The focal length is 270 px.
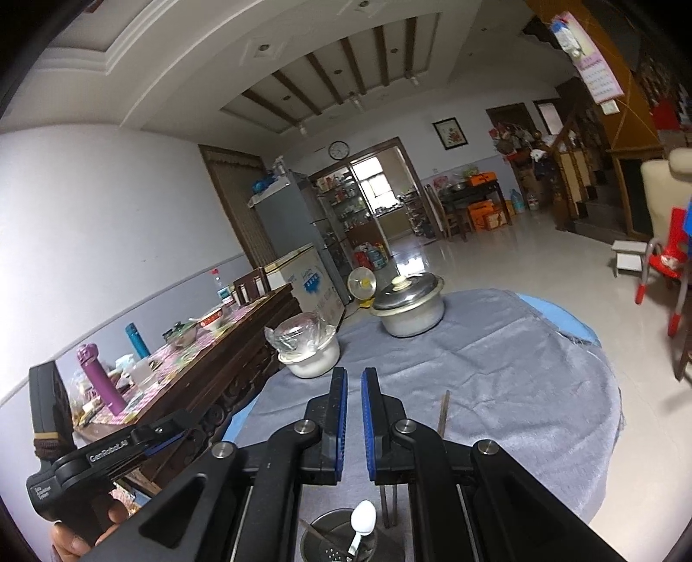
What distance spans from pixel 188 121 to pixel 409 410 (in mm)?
3071

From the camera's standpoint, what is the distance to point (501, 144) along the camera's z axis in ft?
11.842

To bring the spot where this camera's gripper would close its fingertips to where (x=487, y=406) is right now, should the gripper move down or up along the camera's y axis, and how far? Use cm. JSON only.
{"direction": "down", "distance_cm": 12.7}

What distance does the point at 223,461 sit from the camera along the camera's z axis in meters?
0.060

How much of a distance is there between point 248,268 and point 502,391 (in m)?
2.698

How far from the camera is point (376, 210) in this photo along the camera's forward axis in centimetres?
489.7

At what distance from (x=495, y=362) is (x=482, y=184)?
3947 mm

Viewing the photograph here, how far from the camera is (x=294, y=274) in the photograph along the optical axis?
2167 millimetres

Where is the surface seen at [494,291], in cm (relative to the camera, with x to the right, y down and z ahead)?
(42.2, -3.9, 69.8)

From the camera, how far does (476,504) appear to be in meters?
0.051

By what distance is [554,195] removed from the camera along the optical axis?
228.4 cm

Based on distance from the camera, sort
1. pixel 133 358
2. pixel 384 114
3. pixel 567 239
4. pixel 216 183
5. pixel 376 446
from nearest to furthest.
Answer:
pixel 376 446, pixel 133 358, pixel 567 239, pixel 216 183, pixel 384 114

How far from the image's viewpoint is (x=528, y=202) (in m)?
3.711

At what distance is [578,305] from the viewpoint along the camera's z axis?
122.4 centimetres

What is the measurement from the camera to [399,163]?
14.384 ft

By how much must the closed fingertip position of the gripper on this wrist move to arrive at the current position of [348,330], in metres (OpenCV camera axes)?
(-0.010, 0.053, 0.796)

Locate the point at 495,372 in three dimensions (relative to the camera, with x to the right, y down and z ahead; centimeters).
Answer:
(26.4, 12.3, 42.4)

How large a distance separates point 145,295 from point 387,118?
459.2cm

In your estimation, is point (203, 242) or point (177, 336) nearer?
point (177, 336)

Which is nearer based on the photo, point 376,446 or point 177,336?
point 376,446

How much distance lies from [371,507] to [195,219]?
8.419ft

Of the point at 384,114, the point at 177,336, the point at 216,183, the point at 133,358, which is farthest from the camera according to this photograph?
the point at 384,114

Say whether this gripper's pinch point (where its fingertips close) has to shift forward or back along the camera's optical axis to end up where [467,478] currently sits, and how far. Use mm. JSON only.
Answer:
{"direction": "back", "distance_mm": 68}

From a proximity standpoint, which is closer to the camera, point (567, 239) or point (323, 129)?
point (567, 239)

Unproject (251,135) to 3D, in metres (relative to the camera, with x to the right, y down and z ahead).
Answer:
(-1.429, -2.421, 3.052)

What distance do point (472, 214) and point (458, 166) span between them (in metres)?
1.029

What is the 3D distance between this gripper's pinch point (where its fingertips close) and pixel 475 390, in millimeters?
372
